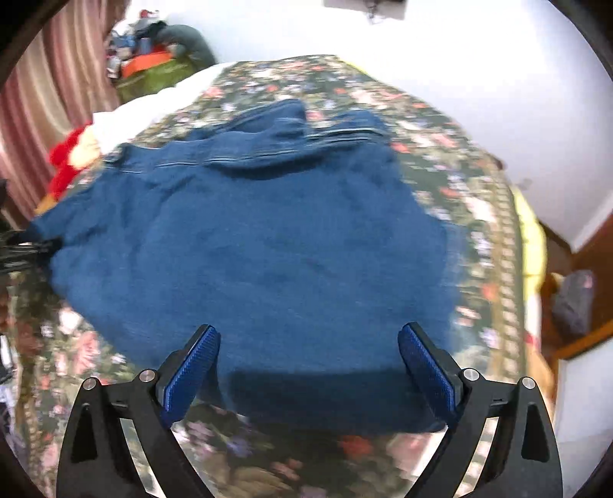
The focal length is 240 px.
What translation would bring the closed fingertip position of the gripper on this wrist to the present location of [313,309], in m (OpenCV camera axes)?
(0.002, -0.005, 0.013)

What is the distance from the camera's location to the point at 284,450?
0.111 metres

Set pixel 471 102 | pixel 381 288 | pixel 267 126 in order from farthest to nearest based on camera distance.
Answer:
pixel 471 102
pixel 267 126
pixel 381 288

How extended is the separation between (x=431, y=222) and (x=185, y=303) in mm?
191

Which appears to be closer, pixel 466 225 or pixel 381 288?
pixel 381 288

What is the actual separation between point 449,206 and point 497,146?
132.0 cm

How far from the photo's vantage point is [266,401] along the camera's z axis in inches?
4.43

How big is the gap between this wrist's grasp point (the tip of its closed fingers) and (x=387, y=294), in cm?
5.3

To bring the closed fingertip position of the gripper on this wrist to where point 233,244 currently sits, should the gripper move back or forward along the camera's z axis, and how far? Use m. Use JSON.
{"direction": "forward", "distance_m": 0.046}

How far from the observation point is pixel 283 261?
0.164 meters

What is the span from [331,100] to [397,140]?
0.769 feet

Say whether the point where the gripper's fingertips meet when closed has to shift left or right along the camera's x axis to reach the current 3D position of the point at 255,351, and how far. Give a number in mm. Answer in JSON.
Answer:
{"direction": "left", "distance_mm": 32}

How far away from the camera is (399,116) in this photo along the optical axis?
38.0cm

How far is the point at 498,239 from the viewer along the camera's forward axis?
0.218 meters

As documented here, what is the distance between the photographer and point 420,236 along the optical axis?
160mm

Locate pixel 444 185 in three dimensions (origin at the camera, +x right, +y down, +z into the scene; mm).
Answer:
(170, -91, 250)

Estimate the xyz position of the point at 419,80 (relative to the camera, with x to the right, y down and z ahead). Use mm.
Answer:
(579, -930, 869)

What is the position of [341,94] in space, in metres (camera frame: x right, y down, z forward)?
(0.072, -0.363, 0.427)

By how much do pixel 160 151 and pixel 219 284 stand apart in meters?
0.224

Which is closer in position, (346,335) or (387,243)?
(346,335)

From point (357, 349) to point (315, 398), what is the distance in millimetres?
37

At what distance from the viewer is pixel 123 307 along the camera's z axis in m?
0.143

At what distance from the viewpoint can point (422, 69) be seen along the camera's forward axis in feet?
2.665

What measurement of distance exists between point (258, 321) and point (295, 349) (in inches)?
1.12

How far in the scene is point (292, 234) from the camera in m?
0.175

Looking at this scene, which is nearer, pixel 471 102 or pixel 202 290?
pixel 202 290

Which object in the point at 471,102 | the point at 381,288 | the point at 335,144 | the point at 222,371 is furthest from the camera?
the point at 471,102
